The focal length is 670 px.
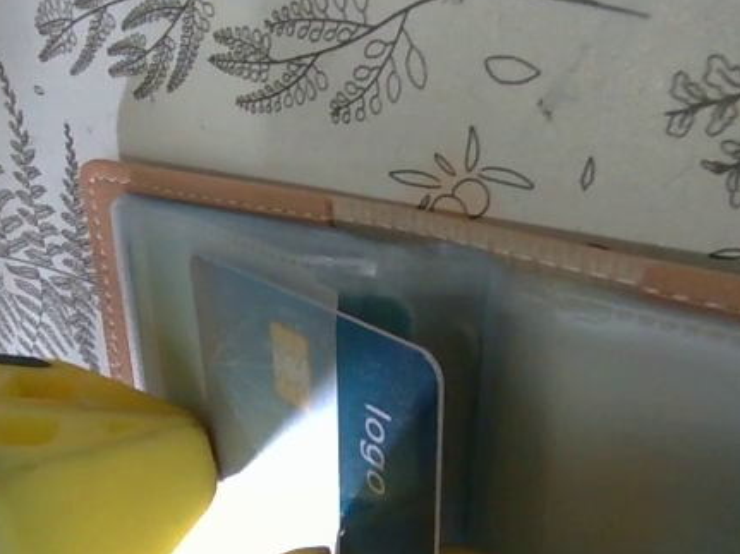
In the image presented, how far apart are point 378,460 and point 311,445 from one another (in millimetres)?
18

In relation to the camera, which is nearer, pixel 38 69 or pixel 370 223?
pixel 370 223

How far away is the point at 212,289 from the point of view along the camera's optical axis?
108mm

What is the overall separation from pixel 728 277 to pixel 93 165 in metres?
0.112

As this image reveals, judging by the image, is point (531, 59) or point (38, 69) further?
point (38, 69)

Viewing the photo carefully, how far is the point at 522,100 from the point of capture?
77 millimetres

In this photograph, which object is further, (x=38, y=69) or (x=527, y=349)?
(x=38, y=69)

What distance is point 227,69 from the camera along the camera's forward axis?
0.103 meters

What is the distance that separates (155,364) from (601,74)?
9.6 centimetres

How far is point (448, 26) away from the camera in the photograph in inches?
3.13

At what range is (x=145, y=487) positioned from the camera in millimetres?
102

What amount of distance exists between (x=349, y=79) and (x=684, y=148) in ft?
0.140

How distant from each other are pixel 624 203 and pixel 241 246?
0.182ft

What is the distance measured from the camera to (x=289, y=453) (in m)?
0.103

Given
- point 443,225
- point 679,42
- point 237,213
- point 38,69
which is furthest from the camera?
point 38,69

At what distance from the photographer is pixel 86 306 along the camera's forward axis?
14.9 centimetres

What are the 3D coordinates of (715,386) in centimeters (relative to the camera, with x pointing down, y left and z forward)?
(1.1, -3.6, 6.9)

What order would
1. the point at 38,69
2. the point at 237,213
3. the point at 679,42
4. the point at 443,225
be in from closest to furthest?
the point at 679,42
the point at 443,225
the point at 237,213
the point at 38,69

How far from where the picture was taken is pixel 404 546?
0.082 metres

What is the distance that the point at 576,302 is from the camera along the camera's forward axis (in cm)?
7.5

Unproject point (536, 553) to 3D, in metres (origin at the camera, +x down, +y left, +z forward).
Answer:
(0.038, -0.023, 0.089)

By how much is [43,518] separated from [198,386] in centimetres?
3.7

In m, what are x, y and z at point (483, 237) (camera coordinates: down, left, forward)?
(-0.005, -0.014, 0.083)
